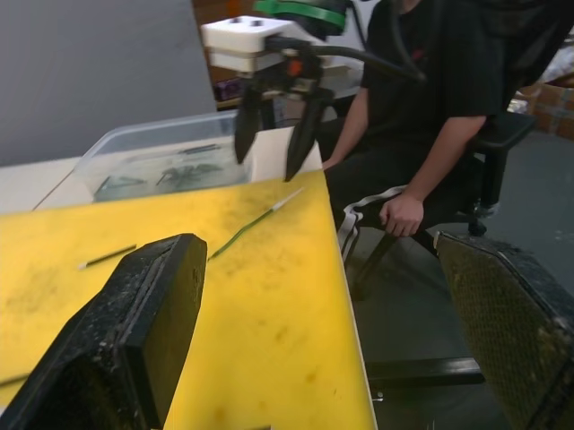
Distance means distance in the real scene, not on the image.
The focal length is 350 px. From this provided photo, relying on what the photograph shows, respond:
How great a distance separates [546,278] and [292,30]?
9.56 inches

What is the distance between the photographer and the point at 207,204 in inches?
14.95

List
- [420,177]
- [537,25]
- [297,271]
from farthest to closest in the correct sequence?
[420,177] → [537,25] → [297,271]

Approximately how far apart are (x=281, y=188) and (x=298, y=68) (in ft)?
0.463

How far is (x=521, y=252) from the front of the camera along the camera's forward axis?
76 mm

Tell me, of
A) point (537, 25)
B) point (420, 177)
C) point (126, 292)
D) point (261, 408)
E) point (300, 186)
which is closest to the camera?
point (126, 292)

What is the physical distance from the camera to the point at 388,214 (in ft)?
3.176

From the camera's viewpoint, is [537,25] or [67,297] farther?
[537,25]

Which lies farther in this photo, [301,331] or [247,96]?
[247,96]

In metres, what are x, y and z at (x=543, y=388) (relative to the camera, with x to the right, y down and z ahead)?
(0.044, 0.029, 0.061)

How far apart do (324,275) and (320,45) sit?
0.563 feet

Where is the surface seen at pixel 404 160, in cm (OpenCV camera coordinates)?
(33.7, -16.5, 102.7)

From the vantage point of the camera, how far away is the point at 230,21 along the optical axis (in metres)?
0.259

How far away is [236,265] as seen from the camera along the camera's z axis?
0.959ft

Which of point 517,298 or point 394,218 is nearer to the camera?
point 517,298

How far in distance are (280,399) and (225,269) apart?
0.121 m

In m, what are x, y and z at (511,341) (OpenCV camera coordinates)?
(0.043, 0.024, 0.068)

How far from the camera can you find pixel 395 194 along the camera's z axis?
3.321 feet

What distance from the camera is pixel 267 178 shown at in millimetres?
441

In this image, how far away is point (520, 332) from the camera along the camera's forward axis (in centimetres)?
6.6

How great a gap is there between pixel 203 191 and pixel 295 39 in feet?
0.664

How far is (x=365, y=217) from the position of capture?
1.027m

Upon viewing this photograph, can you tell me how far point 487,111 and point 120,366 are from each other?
40.12 inches
